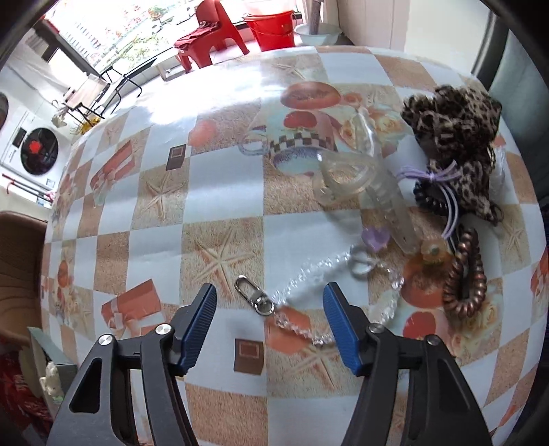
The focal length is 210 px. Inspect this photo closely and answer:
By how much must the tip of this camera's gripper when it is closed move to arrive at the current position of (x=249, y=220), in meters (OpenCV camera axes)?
(-0.015, -0.046, 0.019)

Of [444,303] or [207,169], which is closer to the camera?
[444,303]

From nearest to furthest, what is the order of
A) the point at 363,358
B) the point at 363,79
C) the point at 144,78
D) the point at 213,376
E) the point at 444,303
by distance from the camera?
the point at 363,358 < the point at 444,303 < the point at 213,376 < the point at 363,79 < the point at 144,78

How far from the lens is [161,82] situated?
4.252 ft

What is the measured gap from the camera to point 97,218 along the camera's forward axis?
0.635ft

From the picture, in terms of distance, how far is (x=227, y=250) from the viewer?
146 mm

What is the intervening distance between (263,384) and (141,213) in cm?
17.8

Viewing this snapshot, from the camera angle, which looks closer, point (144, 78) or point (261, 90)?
point (261, 90)

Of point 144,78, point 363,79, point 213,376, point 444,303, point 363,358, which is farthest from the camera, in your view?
point 144,78

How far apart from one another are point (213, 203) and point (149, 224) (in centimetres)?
6.7

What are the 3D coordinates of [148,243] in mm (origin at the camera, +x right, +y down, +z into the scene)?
(-107, 8, 164)

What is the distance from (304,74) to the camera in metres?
0.167

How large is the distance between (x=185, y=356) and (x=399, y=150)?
18.6 centimetres

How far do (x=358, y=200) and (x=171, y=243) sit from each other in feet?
0.478

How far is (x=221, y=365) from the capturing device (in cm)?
12.6

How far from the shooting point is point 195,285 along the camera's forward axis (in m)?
0.145

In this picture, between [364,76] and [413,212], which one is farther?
[364,76]

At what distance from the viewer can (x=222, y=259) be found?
145 mm

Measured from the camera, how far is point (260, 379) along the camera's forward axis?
0.388 ft

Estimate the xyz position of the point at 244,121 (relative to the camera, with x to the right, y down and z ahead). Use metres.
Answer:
(-0.022, -0.101, 0.168)

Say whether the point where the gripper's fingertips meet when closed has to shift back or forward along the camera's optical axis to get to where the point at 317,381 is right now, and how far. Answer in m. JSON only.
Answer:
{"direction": "back", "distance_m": 0.019}

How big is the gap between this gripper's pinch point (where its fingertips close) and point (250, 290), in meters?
0.015

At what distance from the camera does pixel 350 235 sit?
130 millimetres

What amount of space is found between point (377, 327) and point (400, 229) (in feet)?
0.214

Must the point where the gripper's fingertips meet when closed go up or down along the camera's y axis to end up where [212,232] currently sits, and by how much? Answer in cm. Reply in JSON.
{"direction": "up", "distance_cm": 3.8}

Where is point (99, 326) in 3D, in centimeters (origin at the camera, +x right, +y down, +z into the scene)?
(-18.7, 10.2, 15.9)

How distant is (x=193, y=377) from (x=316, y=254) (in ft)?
0.430
